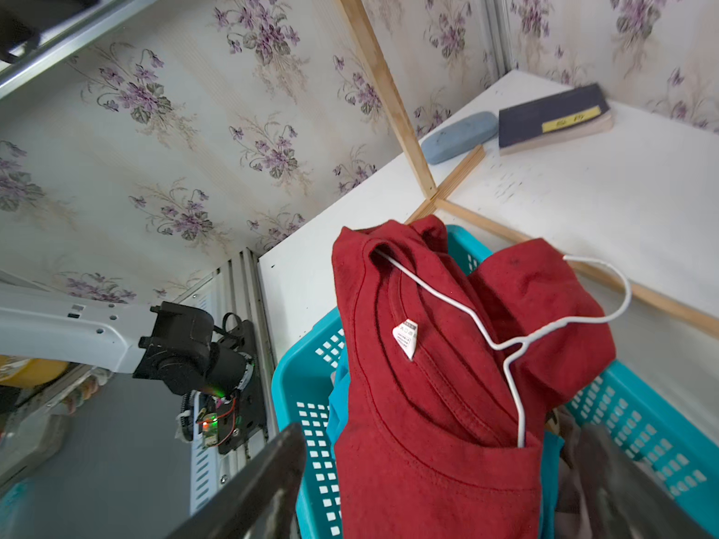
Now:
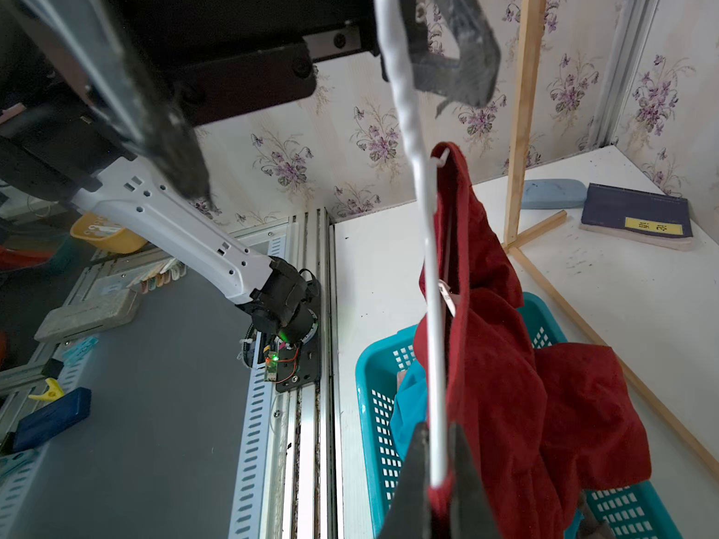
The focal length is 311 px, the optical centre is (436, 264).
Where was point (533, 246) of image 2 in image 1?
[459, 191]
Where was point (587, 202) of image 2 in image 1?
[501, 127]
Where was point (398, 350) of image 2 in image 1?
[321, 347]
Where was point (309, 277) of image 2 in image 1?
[234, 320]
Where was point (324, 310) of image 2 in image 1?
[261, 348]
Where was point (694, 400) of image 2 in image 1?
[665, 267]
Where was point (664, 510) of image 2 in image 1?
[644, 388]
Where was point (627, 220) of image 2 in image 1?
[544, 126]
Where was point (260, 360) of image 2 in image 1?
[200, 429]
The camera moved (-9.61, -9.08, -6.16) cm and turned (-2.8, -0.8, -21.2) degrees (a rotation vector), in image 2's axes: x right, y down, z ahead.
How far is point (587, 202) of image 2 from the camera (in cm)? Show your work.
Match in image 1: (501, 127)
Lens distortion: small, but non-square pixels can throw off triangulation
Estimated depth: about 64.8 cm
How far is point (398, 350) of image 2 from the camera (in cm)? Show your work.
Match in image 1: (321, 347)
Lens distortion: small
Without the rotation = (321, 347) rotated by (2.8, 0.8, 21.2) degrees = (308, 285)
Parallax in x = 308 - 398 = -90 px
Pixels from centre = 308 - 436 = -128 px
Depth = (focal length * move right - pixels from centre * move ahead) / parallax = (311 * (-9.61) - (-128) * (-6.16)) / (-90) = (-2988.71 - 788.48) / (-90) = -3777.19 / (-90) = 42.0 cm
